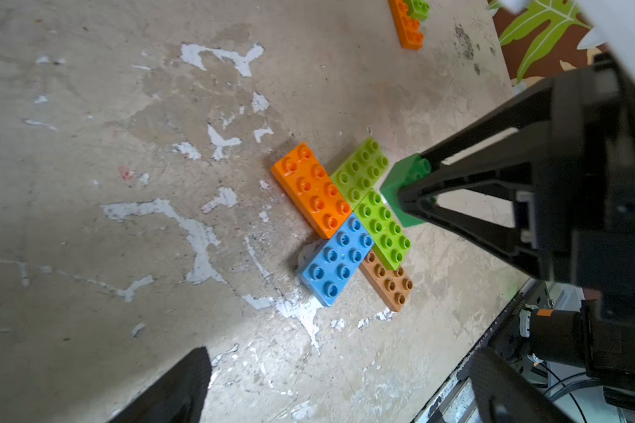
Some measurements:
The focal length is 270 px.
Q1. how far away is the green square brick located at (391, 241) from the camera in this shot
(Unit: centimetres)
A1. About 23.1 cm.

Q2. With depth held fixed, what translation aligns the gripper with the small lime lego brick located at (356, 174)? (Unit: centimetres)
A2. 1.1 cm to the right, 1.3 cm up.

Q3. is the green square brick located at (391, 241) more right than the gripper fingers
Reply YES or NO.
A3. YES.

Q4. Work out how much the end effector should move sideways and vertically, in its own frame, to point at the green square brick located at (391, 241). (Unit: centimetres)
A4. 4.1 cm to the right, 3.8 cm down.

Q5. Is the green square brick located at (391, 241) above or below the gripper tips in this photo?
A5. Above.

